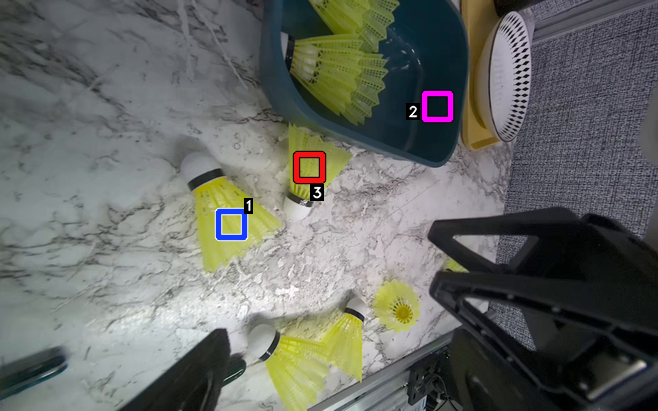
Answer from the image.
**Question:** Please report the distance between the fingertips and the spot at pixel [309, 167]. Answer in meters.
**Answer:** 0.132 m in a straight line.

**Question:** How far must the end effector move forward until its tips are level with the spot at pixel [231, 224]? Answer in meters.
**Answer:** About 0.074 m, forward only.

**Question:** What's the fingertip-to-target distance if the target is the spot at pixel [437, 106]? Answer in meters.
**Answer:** It measures 0.306 m.

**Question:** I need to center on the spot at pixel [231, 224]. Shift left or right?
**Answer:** Looks like left.

